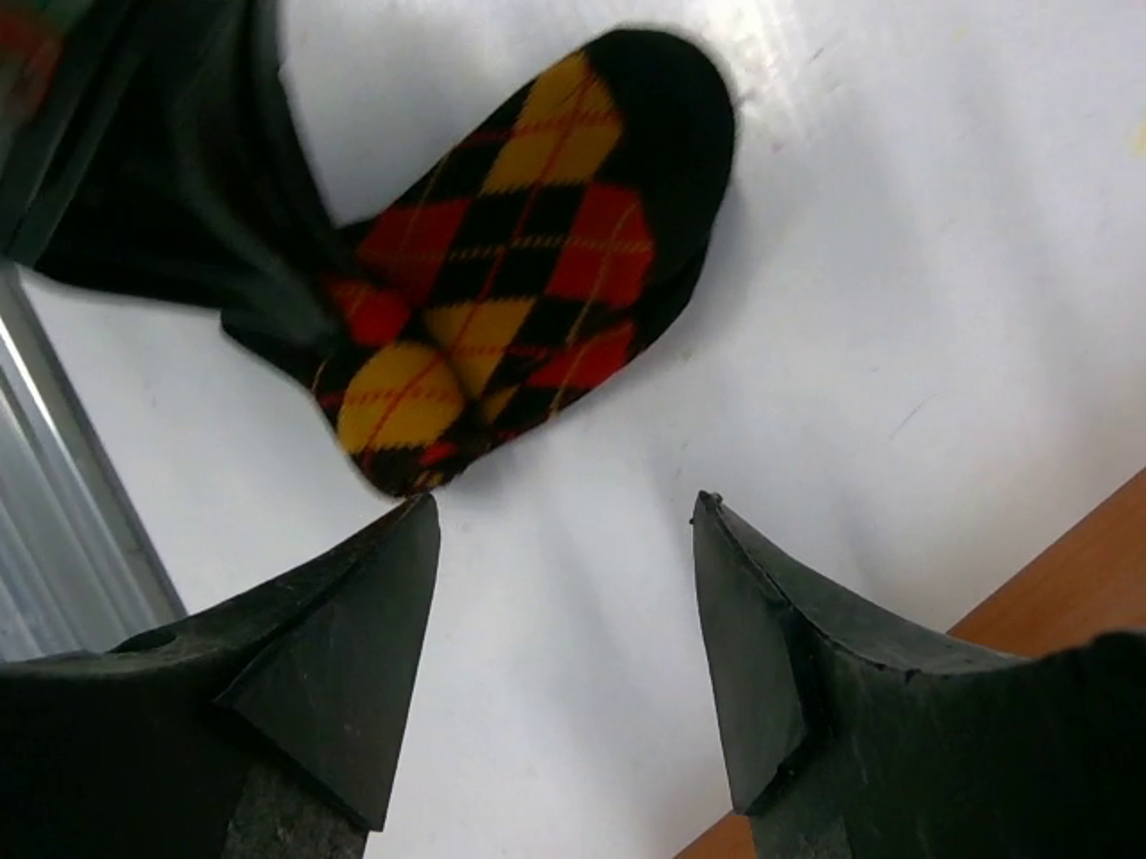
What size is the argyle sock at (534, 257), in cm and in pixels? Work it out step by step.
Physical span ≈ 14.8 cm
Edge pixels: (330, 418), (730, 103)
Span in the image = √((730 − 330)² + (418 − 103)²) = 509 px
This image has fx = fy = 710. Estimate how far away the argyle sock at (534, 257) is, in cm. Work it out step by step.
Distance = focal length × physical span ÷ span in the image = 710 × 14.8 ÷ 509 = 20.6 cm
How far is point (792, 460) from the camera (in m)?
0.226
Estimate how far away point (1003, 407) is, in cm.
20.8
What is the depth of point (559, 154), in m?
0.208
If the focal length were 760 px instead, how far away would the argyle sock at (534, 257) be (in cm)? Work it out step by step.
Distance = focal length × physical span ÷ span in the image = 760 × 14.8 ÷ 509 = 22.1 cm
